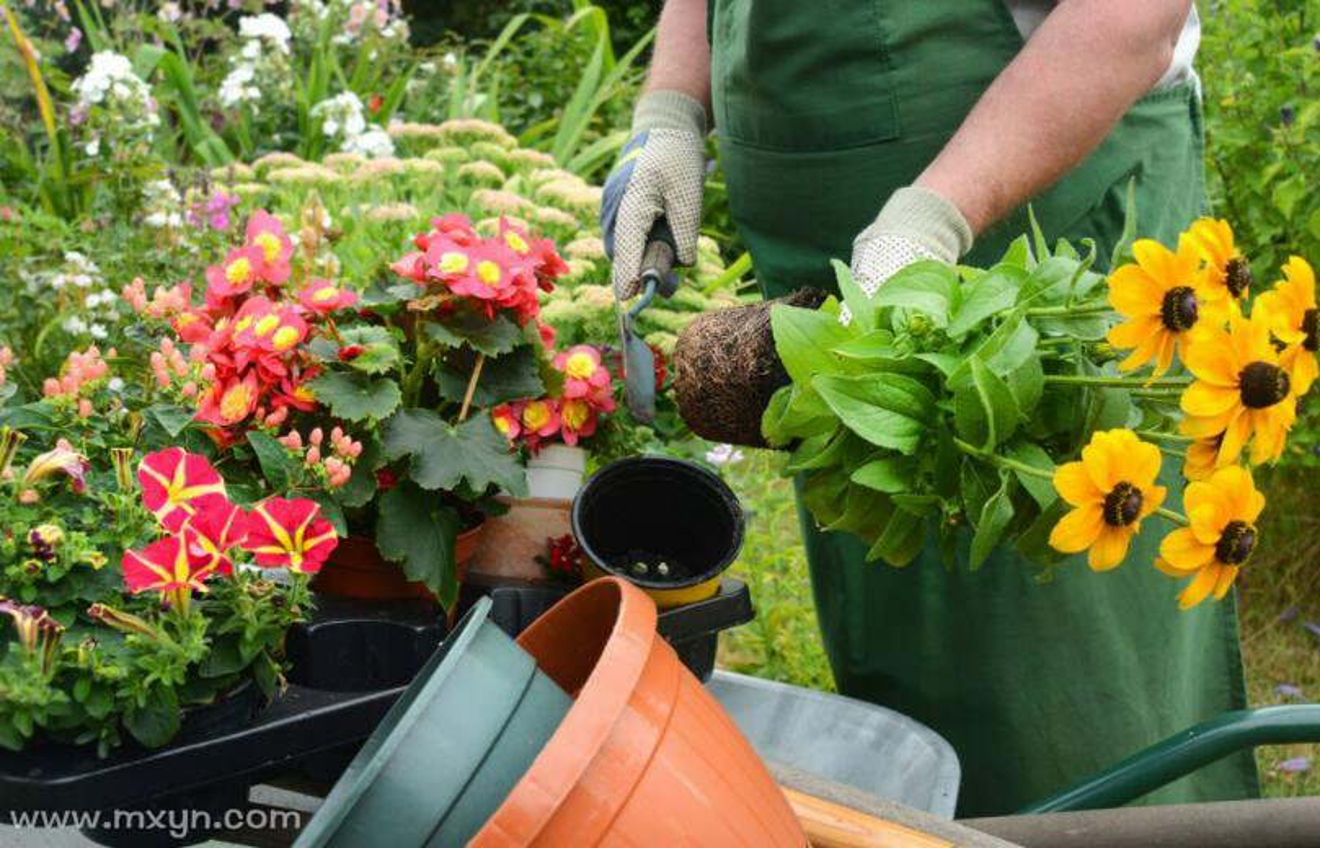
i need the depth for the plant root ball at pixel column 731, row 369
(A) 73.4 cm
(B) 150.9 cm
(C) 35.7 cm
(B)
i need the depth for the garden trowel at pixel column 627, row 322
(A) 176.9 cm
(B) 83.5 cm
(A)
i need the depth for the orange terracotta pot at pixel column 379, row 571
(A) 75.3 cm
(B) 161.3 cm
(B)
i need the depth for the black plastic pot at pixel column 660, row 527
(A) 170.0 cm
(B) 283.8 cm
(A)
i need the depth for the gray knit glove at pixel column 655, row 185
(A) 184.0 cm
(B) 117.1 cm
(A)
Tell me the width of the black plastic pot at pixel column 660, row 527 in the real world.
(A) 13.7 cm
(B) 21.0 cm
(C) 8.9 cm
(A)
